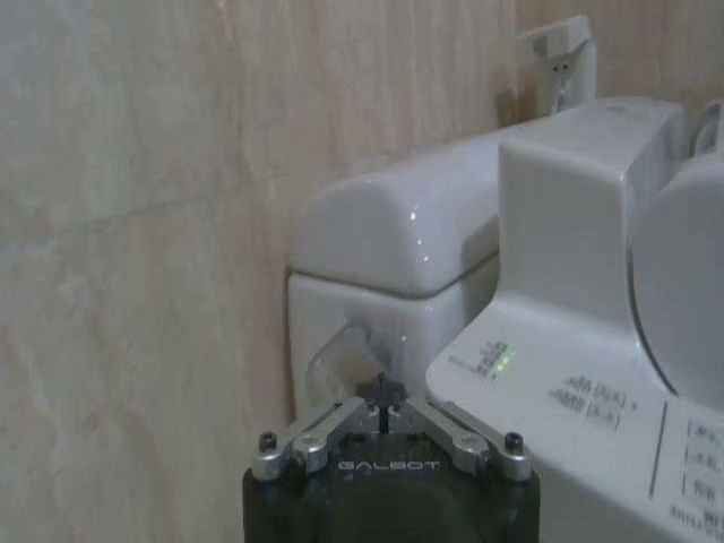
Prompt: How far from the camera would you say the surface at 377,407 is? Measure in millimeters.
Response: about 150 millimeters

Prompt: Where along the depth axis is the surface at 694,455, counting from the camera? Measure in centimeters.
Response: about 13.9 centimeters

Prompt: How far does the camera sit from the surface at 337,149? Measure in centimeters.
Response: about 40.4 centimeters

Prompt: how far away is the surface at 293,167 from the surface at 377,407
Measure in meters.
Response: about 0.251 meters

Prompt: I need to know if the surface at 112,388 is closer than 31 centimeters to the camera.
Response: yes

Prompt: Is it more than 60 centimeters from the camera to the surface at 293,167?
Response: no

